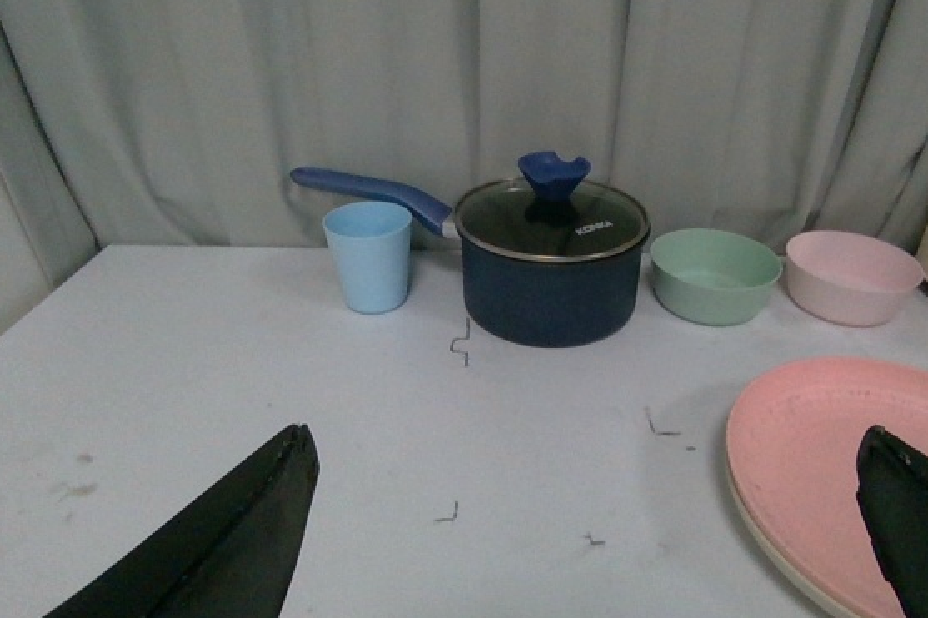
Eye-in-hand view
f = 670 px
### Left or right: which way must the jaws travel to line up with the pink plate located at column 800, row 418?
right

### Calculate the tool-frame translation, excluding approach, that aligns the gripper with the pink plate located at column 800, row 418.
0.196 m to the right, 0.245 m down

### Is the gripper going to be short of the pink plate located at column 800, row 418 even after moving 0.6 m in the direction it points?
nope

